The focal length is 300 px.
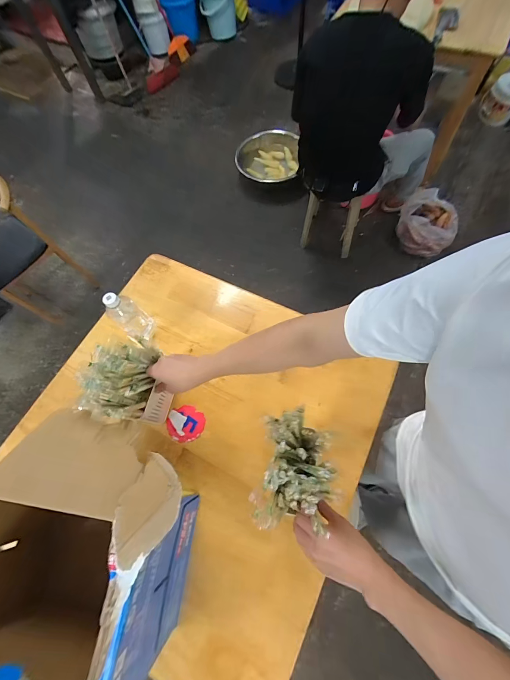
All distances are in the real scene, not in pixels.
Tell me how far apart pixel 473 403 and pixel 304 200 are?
5.279 feet

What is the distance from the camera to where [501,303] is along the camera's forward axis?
206 millimetres

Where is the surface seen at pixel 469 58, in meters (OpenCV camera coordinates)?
(0.930, -1.227, 1.219)

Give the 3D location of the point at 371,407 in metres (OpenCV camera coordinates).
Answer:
(0.264, 0.150, 0.683)

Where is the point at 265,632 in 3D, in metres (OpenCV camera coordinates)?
(0.018, 0.534, 0.577)

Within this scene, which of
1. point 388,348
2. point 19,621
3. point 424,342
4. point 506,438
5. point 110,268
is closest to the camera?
point 506,438

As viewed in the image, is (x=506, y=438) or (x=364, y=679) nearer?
(x=506, y=438)

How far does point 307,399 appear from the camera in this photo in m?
0.71

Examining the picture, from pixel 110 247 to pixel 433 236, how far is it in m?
1.93

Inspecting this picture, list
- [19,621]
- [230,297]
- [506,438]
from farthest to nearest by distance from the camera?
[230,297] → [19,621] → [506,438]

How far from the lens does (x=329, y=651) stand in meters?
1.15

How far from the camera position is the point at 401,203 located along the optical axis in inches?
63.99

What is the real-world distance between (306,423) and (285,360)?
31.3 cm

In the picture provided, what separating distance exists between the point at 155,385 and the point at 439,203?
5.639 ft

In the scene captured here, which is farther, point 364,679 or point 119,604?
point 364,679

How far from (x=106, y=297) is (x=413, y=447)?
2.252 feet

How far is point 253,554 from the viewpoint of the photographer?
62.0 centimetres

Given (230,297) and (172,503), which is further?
(230,297)

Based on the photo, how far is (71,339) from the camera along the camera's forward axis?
156.5 cm

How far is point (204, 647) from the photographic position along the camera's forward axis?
574 mm

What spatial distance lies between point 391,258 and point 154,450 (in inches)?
60.23

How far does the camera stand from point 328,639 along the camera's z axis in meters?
1.17

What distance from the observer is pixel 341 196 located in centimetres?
124.6
